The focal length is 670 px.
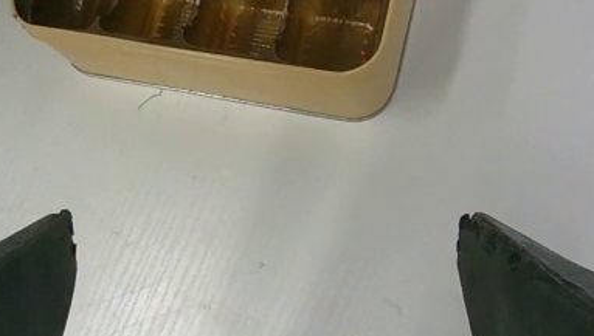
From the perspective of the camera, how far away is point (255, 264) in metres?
0.32

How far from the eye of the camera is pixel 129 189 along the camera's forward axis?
0.34 meters

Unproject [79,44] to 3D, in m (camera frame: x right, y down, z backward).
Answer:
(-0.102, -0.058, -0.309)

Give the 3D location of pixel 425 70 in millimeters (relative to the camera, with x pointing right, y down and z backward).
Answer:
(62, -47, -325)

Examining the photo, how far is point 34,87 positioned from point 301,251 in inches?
6.87

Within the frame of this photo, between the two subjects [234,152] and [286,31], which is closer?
[286,31]

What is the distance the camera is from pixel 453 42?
1.069 ft

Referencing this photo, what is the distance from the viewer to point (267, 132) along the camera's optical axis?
0.33m

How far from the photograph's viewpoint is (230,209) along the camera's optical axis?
0.33 m

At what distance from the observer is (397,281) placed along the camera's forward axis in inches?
11.95

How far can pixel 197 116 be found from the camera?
340 mm

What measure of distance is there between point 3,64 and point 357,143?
0.20m

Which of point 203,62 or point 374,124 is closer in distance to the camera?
point 203,62

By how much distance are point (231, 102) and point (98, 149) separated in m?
0.07

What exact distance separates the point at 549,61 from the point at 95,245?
237 millimetres

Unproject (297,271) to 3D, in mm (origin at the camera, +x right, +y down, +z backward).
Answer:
(0, 48, -313)

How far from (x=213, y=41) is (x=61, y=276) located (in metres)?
0.20

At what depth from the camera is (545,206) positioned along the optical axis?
0.985 feet

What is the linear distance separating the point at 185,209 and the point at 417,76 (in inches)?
5.14

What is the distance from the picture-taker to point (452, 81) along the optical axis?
1.054ft

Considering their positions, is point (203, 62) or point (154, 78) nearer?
point (203, 62)
